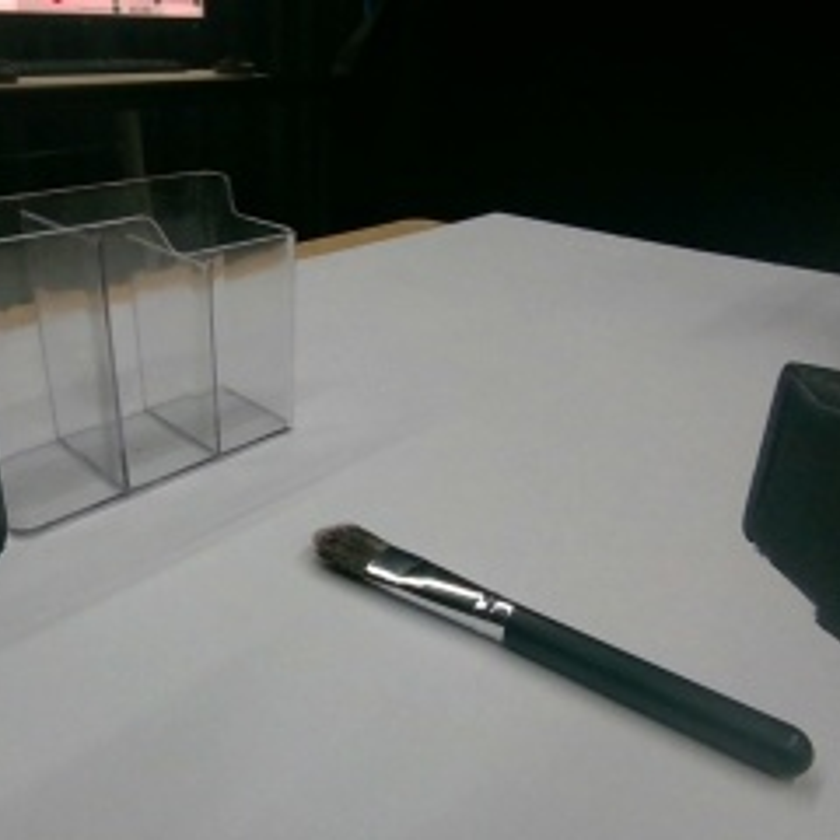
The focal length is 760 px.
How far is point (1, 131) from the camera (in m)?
1.732
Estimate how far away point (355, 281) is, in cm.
53.4
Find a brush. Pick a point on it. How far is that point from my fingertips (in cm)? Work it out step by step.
Where the fingertips would meet: pixel (390, 434), depth ≈ 11.2 cm
Brush: pixel (561, 645), depth ≈ 20.4 cm
Forward = object depth - fingertip depth = 20.4 - 11.2 = 9.2 cm
Right of the fingertips ≈ 5.4 cm
Down from the fingertips ≈ 5.9 cm
Distance = √(forward² + right² + down²) = √(9.2² + 5.4² + 5.9²) = 12.2 cm
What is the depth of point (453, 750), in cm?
18.2
